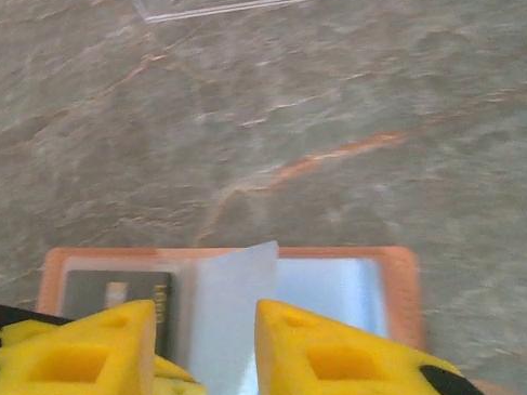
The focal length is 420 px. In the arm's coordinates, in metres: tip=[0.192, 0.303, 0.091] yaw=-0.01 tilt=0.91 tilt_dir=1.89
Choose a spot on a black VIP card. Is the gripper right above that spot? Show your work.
Black VIP card: at (91, 290)
Going straight down, the gripper lands at: (287, 327)
Error right in the picture: about -0.089 m
Error up in the picture: about 0.017 m
Picture right, in the arm's axes = (cos(yaw), sin(yaw)) = (cos(-0.01), sin(-0.01)) = (1.000, -0.010)
Picture up, in the arm's axes = (-sin(yaw), cos(yaw)) = (0.010, 1.000)
Move = error right * picture right + error up * picture up = -0.089 * (1.000, -0.010) + 0.017 * (0.010, 1.000) = (-0.089, 0.018) m
New position = tip + move = (0.192, 0.303) + (-0.089, 0.018) = (0.103, 0.321) m
Length of the move = sqrt((-0.089)^2 + 0.018^2) = 0.091 m
Lined up (within 0.02 m)? 0.091 >= 0.02, so no
